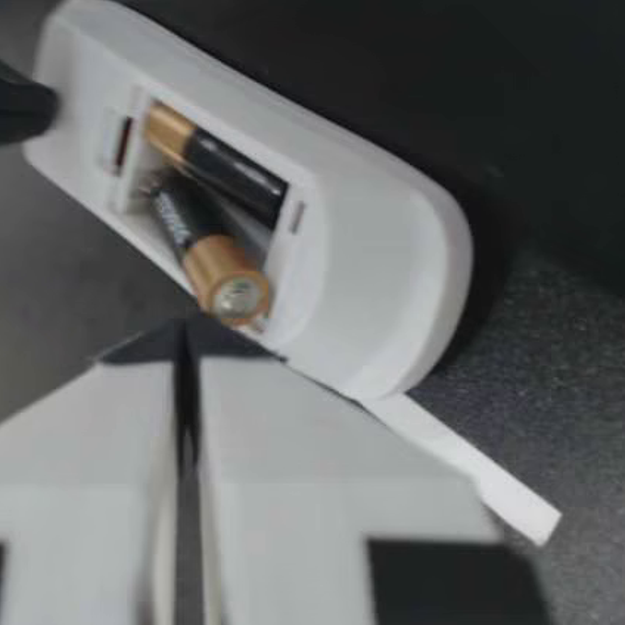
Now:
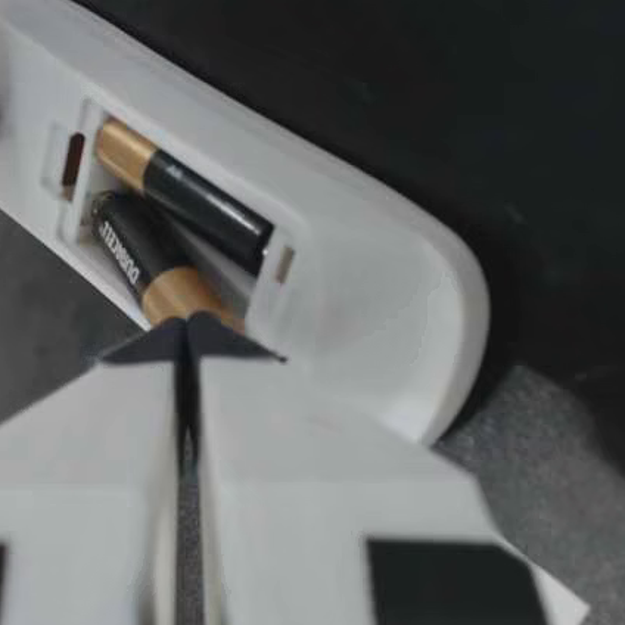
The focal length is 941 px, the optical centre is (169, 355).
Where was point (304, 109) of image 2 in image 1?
[322, 93]
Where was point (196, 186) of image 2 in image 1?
[226, 155]
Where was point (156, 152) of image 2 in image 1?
[194, 129]
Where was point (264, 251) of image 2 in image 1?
[281, 208]
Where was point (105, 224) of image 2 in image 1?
[155, 200]
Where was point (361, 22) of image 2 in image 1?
[370, 15]
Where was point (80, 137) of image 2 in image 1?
[130, 120]
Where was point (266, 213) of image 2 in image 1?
[282, 173]
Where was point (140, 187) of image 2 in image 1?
[181, 162]
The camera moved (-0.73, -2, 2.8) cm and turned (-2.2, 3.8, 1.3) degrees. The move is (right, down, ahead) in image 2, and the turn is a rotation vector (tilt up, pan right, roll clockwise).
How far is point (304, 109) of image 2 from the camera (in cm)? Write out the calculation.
In image 1: (322, 93)
Lens distortion: small
Without the rotation = (322, 93) rotated by (2.2, -3.8, -1.3) degrees = (254, 53)
Shift in y = 53 - 109 = -56 px
Pixels from centre = 53 - 355 = -302 px
Depth = (focal length × move down - pixels from centre × move ahead) / shift = (941 × (-2) - (-302) × 2.8) / (-56) = (-1882 - (-845.6)) / (-56) = -1036.4 / (-56) = 18.5 cm
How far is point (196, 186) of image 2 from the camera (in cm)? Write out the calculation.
In image 1: (226, 155)
Lens distortion: small
Without the rotation = (226, 155) rotated by (2.2, -3.8, -1.3) degrees = (159, 117)
Shift in y = 117 - 186 = -69 px
Pixels from centre = 117 - 355 = -238 px
Depth = (focal length × move down - pixels from centre × move ahead) / shift = (941 × (-2) - (-238) × 2.8) / (-69) = (-1882 - (-666.4)) / (-69) = -1215.6 / (-69) = 17.6 cm
